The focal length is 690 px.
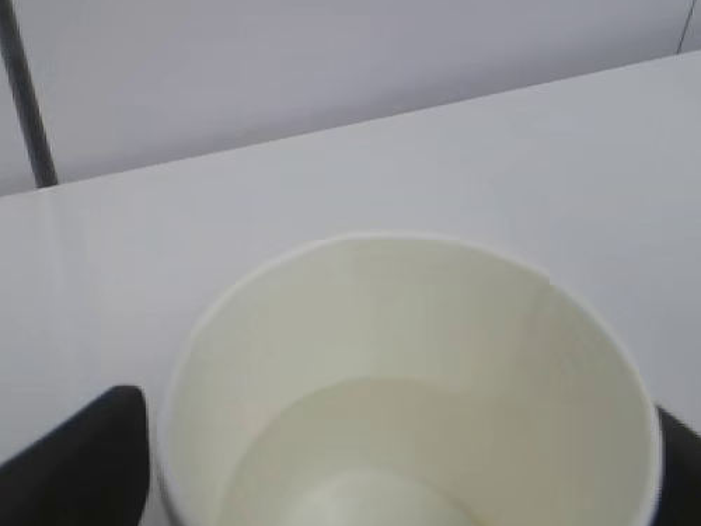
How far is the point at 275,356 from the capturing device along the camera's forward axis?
0.136m

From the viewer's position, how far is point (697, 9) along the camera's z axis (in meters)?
0.444

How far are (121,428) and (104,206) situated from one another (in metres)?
0.194

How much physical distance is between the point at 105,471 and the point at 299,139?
24.8cm

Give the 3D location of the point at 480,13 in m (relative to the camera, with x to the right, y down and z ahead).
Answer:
(0.070, -0.134, 0.365)

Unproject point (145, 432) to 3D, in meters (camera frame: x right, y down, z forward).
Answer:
(-0.035, 0.029, 0.119)

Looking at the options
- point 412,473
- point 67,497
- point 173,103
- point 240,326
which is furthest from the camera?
point 173,103

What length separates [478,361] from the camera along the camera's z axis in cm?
13.8

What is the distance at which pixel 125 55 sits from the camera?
0.288 metres

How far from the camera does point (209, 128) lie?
0.327m

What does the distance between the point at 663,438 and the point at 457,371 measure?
0.159 ft

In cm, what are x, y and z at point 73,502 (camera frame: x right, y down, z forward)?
(-3.7, 3.2, 9.4)

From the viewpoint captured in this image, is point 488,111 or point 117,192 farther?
point 488,111

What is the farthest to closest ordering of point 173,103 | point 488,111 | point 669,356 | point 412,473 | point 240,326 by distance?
point 488,111
point 173,103
point 669,356
point 412,473
point 240,326

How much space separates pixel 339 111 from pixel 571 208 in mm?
132

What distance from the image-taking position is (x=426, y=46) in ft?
1.185

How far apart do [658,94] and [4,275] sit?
1.131ft

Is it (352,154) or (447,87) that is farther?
(447,87)

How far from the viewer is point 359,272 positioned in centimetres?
13.5

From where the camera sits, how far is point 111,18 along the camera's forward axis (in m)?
0.277

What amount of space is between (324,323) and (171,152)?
8.31 inches

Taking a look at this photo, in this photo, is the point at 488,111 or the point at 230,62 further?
the point at 488,111

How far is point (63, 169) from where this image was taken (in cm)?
30.3
